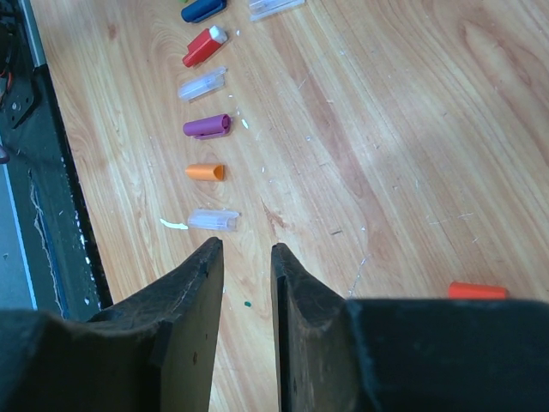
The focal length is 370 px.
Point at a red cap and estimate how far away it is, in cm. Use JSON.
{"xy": [209, 40], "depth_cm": 27.7}
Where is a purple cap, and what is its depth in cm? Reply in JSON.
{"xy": [207, 128], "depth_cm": 28.0}
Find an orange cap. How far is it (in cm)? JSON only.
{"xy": [462, 289], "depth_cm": 18.5}
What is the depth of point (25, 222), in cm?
45.3
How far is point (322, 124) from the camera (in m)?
0.239
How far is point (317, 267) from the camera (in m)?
0.240
